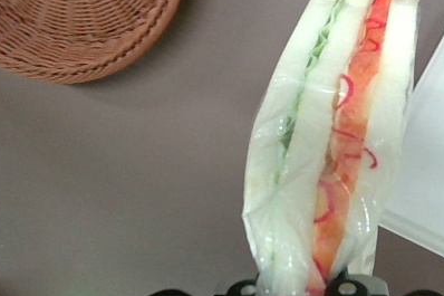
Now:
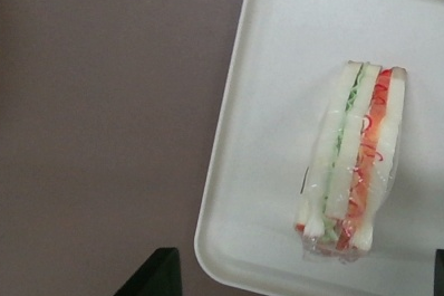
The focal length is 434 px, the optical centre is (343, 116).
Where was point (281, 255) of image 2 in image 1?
[413, 210]
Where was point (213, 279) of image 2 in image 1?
hidden
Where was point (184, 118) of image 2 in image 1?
hidden
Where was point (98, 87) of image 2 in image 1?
hidden
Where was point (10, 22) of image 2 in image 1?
out of view
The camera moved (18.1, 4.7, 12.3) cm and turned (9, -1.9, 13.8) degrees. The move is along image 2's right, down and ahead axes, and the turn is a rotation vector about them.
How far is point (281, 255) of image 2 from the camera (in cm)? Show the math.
Same point in image 1: (413, 210)
Lens distortion: small
Without the rotation = (413, 210) rotated by (-9, 1.9, -13.8) degrees = (461, 262)
Parallax in x = 461 − 281 = 180 px
Pixels from centre = 461 − 343 = 118 px
Depth = (focal length × move right − pixels from centre × move ahead) ÷ parallax = (434 × 18.1 − 118 × 12.3) ÷ 180 = (7855.4 − 1451.4) ÷ 180 = 6404 ÷ 180 = 35.6 cm
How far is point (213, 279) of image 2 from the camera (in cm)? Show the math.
Same point in image 1: hidden, so can't triangulate
Depth ≈ 36.3 cm
